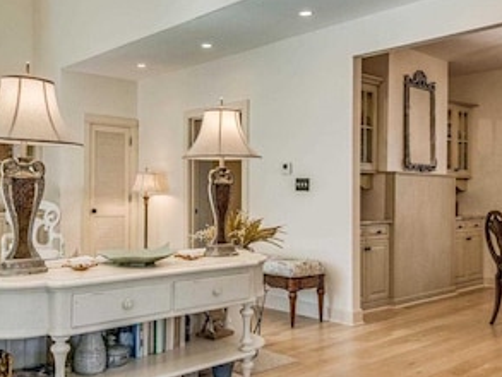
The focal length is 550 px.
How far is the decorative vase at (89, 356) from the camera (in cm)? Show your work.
Endpoints: (89, 333), (89, 375)
Real size ≈ 18.6 cm
Apparent size = 375 - 333 = 42 px
Distance = focal length * real size / apparent size = 550 * 18.6 / 42 = 243.6 cm
